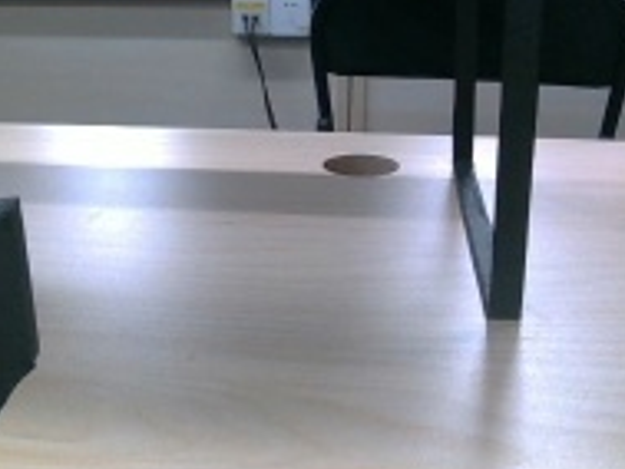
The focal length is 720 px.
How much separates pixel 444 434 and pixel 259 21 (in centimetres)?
128.3

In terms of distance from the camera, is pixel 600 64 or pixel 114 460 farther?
pixel 600 64

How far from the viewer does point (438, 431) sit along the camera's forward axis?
227mm

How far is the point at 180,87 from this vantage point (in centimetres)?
144.7

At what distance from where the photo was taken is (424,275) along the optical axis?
330 millimetres

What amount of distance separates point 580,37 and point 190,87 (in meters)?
0.802

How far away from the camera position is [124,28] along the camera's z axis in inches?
55.61

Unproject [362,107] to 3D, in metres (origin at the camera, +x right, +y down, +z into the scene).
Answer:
(0.098, -0.254, 1.416)

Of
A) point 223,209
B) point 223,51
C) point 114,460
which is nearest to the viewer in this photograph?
point 114,460

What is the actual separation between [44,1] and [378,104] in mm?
704

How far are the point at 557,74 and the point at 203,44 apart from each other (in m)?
0.736

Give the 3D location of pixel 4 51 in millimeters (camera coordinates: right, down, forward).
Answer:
(-639, -382, 1465)

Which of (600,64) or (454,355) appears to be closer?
(454,355)

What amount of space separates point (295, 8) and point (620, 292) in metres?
1.195

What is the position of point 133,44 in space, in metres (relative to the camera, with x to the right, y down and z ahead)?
(-0.360, -0.384, 1.423)

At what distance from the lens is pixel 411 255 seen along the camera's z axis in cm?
35.1

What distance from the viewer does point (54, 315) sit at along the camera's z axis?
29.4 centimetres

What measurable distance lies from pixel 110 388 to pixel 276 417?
0.058 metres

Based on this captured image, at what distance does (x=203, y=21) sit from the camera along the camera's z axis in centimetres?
139.5

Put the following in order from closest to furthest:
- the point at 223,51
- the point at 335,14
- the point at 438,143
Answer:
the point at 438,143
the point at 335,14
the point at 223,51

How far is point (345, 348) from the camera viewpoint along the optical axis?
27.2cm

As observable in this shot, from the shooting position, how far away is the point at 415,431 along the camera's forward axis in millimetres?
227

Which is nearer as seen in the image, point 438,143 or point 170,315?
point 170,315
